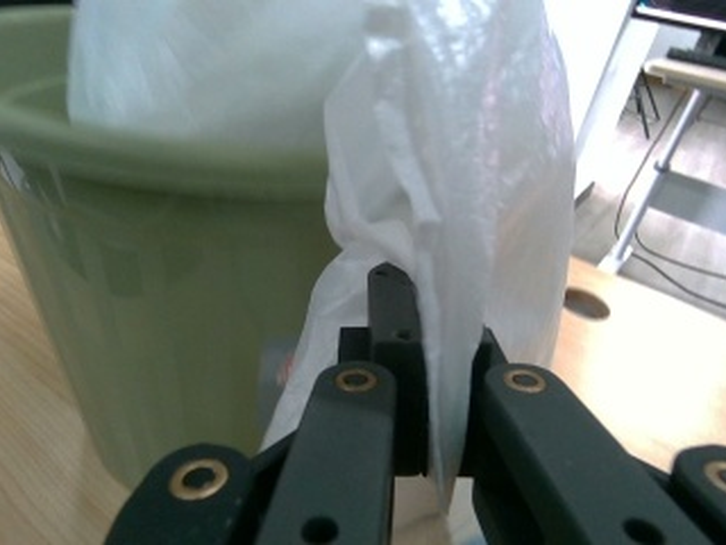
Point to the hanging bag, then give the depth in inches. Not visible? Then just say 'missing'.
454,228, 3 inches
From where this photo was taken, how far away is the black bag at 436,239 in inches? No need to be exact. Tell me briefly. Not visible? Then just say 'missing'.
missing
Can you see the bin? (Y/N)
Y
